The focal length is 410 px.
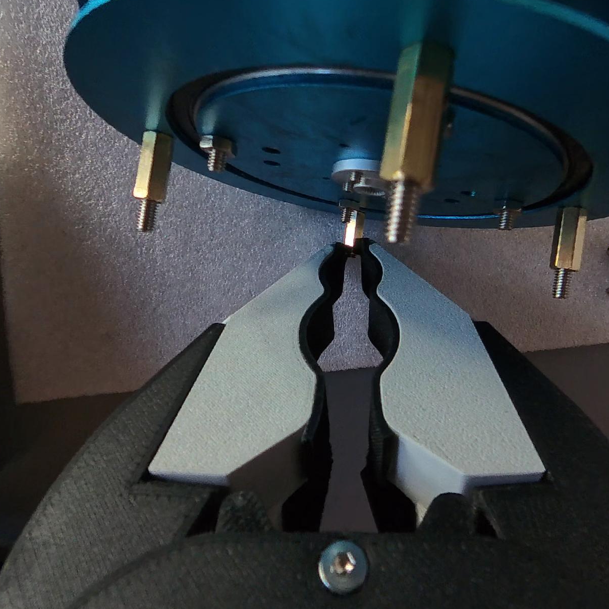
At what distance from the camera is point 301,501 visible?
16.2cm

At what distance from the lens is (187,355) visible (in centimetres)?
9.2

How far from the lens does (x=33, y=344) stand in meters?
0.153

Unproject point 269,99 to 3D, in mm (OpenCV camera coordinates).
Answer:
(-5, -32, 63)

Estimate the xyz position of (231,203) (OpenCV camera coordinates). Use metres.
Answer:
(-0.025, -0.038, 0.151)

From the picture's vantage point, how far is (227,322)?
4.01 inches

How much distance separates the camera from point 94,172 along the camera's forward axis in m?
0.148

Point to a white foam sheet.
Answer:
[238, 302]

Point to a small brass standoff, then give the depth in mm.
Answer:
[350,229], 135 mm

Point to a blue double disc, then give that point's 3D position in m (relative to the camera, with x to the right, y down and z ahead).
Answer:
[395, 9], at (0.010, -0.031, 0.039)

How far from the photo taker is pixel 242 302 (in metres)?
0.155

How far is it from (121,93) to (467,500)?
3.54 inches

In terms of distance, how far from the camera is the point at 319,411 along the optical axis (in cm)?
7.7

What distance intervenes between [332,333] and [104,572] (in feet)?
0.226

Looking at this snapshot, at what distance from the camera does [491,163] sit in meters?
0.071
